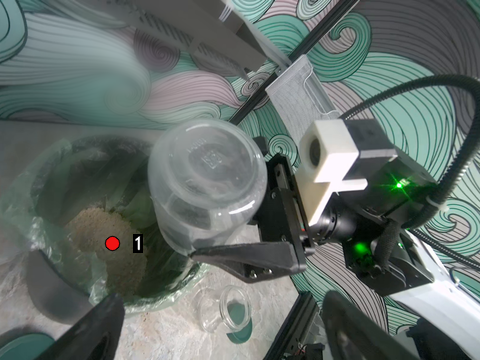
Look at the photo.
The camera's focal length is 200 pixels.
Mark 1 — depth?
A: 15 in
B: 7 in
A
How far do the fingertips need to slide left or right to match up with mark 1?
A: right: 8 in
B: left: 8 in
B
